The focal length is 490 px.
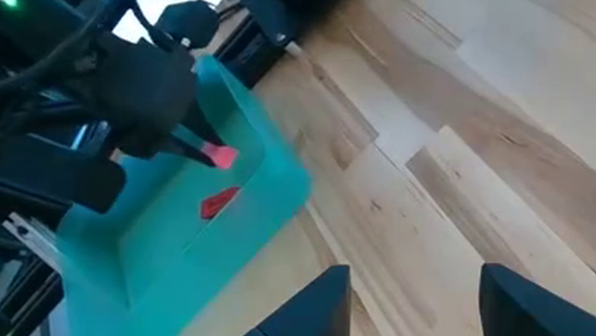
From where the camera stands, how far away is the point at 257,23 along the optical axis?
542 mm

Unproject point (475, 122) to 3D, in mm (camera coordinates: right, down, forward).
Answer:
(129, -33, 347)

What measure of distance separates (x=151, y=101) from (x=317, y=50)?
0.193 m

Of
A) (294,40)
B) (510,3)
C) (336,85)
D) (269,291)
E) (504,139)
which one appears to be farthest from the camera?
(294,40)

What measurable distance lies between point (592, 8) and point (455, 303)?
0.713ft

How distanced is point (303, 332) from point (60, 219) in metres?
0.551

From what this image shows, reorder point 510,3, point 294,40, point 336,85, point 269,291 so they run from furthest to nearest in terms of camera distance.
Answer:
point 294,40, point 336,85, point 269,291, point 510,3

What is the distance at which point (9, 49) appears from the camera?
1.122ft

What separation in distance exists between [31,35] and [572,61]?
0.347 metres

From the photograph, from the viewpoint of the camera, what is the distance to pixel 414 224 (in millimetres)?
346

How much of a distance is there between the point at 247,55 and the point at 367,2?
0.139m

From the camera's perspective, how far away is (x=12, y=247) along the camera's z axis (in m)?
0.570

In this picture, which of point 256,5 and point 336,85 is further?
point 256,5

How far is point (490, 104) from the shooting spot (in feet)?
1.128

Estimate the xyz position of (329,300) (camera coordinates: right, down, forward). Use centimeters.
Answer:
(0.6, 2.3, 8.5)

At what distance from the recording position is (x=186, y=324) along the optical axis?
465mm

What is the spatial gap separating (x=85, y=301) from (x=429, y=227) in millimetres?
338

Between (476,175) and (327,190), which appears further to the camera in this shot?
(327,190)

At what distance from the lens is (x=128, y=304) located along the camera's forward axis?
20.29 inches

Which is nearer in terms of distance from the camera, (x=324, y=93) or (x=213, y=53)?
(x=324, y=93)

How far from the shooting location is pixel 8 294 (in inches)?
26.16

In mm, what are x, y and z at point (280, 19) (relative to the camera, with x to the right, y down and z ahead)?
(-15, -151, 522)

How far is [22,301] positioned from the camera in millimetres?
659
